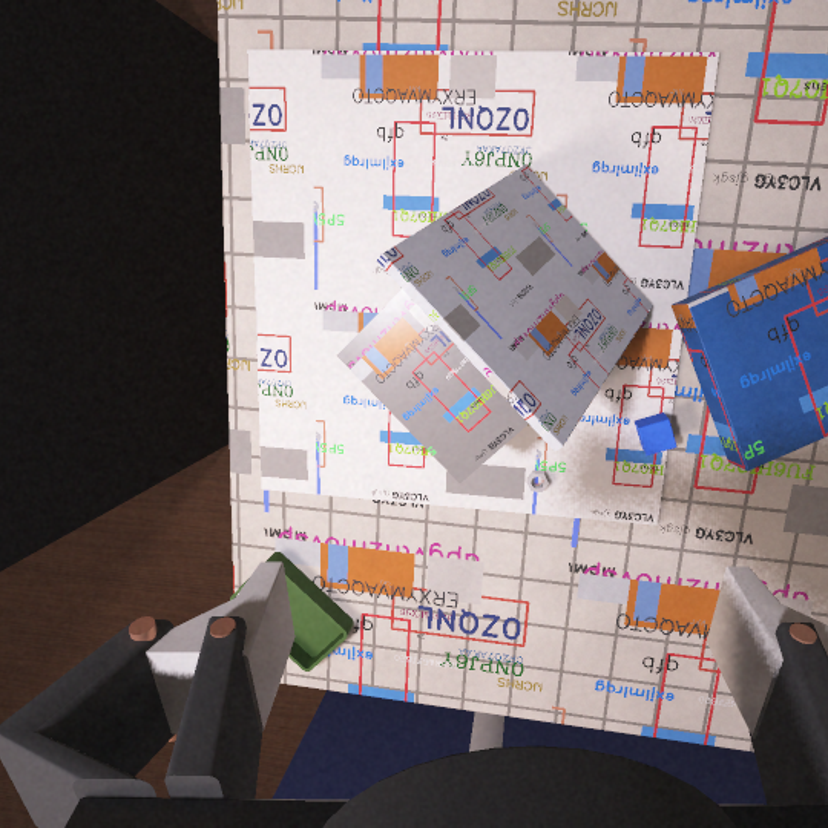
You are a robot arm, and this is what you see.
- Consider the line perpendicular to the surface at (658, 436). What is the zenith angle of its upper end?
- 0 degrees
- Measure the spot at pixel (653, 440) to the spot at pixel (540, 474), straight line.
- 0.075 meters
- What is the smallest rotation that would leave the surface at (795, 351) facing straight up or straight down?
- 12 degrees
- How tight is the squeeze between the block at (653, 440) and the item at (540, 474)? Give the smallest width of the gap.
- 0.064 meters
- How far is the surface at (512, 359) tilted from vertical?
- 32 degrees
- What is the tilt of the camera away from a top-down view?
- 18 degrees
